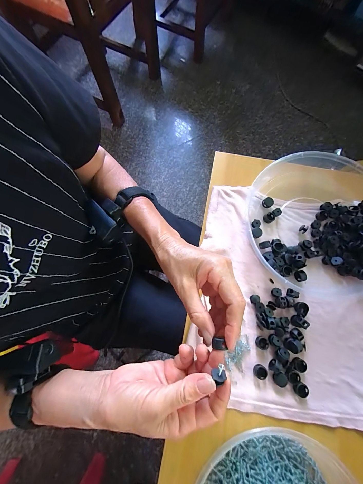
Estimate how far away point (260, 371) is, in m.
0.271
